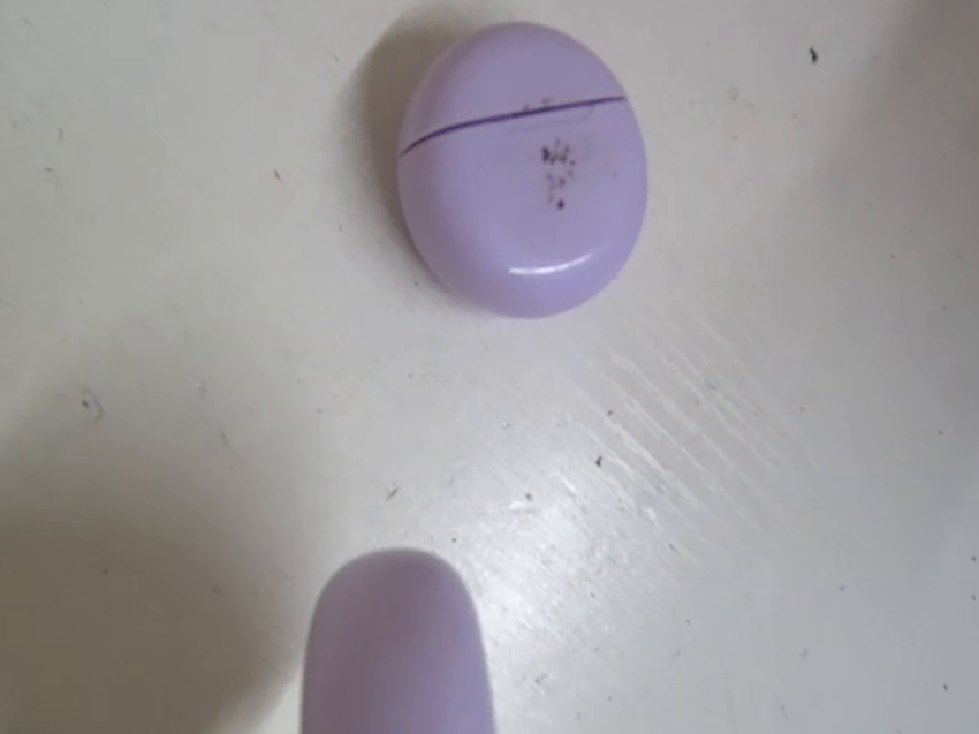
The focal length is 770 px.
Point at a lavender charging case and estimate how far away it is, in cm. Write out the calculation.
Position in the image: (523, 169)
Edges: (397, 169), (646, 169)
Size in pixels = 646 − 397 = 249 px
True size ≈ 4.6 cm
Distance from the camera = focal length × true size ÷ size in pixels = 770 × 4.6 ÷ 249 = 14.2 cm
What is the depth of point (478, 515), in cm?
14.9
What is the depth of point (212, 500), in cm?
13.0
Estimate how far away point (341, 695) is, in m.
0.077
